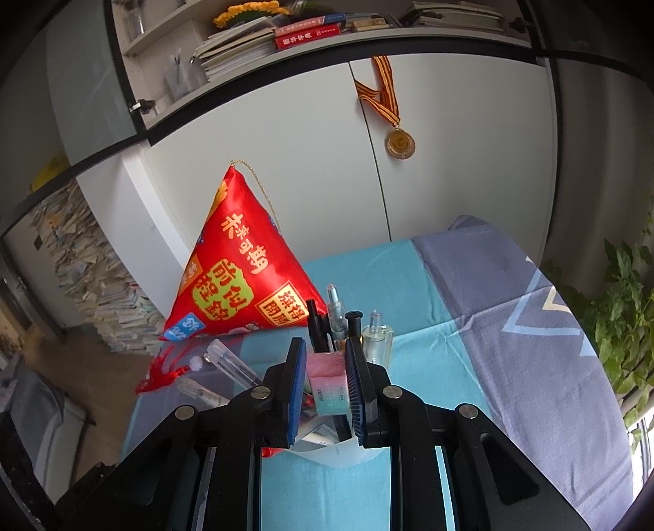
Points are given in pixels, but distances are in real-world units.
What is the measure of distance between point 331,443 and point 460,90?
61.5 cm

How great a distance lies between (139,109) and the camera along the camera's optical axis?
15.31 inches

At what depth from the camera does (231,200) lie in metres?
0.246

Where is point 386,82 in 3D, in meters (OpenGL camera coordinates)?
(0.120, 0.382, -0.368)

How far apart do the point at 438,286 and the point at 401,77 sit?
1.372ft

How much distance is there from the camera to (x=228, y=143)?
18.26 inches

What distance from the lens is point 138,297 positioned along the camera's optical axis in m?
0.834

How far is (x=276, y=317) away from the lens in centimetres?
27.0

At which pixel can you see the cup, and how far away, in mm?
(329,451), 116 mm

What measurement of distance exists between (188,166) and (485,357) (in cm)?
65.8

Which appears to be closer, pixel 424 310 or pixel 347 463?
pixel 347 463

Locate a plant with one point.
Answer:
(626, 319)

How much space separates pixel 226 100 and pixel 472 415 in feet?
1.986

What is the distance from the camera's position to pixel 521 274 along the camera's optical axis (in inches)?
9.90

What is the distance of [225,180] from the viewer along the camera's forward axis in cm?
25.0

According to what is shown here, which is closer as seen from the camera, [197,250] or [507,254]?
[197,250]

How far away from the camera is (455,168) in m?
0.482

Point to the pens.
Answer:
(317, 327)

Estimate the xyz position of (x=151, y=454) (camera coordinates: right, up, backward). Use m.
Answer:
(-0.049, -0.050, -0.045)
